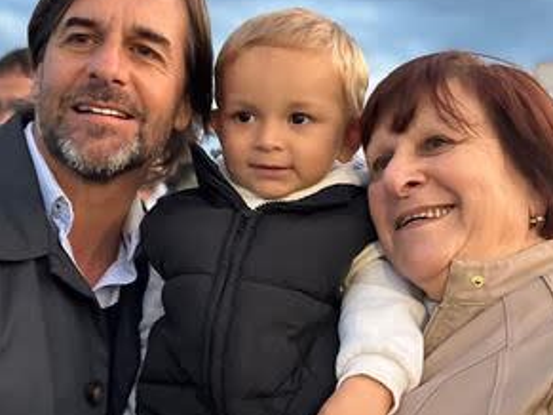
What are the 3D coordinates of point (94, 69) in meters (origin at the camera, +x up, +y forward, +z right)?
(0.32, 2.26, -0.42)

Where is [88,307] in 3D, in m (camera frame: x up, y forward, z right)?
(-0.20, 2.01, -0.38)

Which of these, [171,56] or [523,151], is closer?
[523,151]

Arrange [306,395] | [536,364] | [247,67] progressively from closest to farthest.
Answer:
1. [536,364]
2. [306,395]
3. [247,67]

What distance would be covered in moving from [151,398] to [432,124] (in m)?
0.78

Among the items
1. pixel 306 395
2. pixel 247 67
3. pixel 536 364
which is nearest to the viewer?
pixel 536 364

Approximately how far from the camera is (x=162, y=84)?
236cm

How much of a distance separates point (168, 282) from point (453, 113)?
677 millimetres

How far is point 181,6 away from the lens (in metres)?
2.48

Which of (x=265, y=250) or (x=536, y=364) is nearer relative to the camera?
(x=536, y=364)

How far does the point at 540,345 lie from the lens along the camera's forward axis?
165 cm

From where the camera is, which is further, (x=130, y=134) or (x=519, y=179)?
(x=130, y=134)

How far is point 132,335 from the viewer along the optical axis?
2179mm

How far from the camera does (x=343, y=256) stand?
2.09 metres

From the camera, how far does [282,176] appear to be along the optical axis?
2.21 m

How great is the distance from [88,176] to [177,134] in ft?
1.39

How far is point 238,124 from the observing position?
7.50 ft

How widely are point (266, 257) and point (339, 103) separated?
1.51 ft

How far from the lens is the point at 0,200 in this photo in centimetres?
198

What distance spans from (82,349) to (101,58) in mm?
705

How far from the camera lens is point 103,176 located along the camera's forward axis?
7.21 ft

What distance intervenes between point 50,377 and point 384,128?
0.81 metres

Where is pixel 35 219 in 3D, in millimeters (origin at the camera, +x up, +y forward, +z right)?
(-25, 1965, -482)
